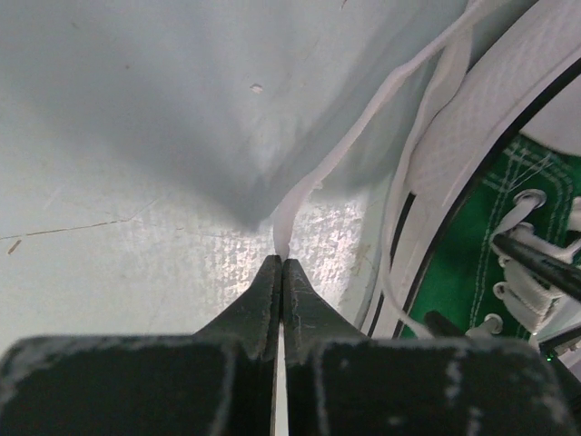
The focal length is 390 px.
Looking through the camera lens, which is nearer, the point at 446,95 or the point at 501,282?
the point at 446,95

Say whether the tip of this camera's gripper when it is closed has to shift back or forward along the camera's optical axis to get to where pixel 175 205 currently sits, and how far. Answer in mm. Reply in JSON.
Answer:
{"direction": "back", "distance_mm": 24}

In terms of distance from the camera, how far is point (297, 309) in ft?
0.306

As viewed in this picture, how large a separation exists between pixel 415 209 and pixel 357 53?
0.067 meters

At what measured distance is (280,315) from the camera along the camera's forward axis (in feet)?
0.294

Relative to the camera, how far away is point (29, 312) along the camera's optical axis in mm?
131

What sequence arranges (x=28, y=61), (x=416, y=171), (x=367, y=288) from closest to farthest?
(x=28, y=61)
(x=416, y=171)
(x=367, y=288)

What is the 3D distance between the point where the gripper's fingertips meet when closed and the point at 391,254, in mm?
55

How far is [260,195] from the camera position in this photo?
0.138 m

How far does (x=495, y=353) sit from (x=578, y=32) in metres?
0.118

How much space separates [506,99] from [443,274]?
77 mm

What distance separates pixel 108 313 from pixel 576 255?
179 mm

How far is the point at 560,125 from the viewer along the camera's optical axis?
4.80 inches

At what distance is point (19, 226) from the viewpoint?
0.109 m

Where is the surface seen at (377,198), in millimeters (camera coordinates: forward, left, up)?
(166, -37, 8)

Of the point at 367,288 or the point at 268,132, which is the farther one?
the point at 367,288

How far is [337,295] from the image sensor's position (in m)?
0.208

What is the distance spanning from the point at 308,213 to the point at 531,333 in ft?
0.351

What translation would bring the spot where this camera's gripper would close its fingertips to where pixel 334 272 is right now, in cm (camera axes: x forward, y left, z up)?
(4.3, -2.5, -0.9)

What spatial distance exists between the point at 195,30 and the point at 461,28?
8.3cm

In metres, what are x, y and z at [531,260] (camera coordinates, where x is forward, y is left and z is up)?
(0.133, -0.082, -0.014)

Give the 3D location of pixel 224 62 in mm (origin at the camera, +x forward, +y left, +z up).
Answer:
(101, 17, 40)

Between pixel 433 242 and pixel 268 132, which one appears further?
pixel 433 242

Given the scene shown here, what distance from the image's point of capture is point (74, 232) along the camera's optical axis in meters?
0.117

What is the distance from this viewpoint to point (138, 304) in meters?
0.150

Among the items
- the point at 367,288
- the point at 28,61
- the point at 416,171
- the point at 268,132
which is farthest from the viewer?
the point at 367,288

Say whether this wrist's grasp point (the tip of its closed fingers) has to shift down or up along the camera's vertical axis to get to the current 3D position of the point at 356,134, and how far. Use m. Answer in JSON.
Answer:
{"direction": "up", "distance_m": 0.047}
